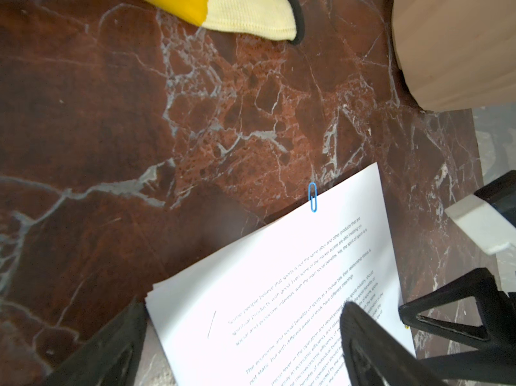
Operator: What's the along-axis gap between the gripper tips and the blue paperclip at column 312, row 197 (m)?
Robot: 0.08m in the pointing direction.
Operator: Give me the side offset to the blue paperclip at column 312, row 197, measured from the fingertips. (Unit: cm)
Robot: 5cm to the right to line up with the blue paperclip at column 312, row 197.
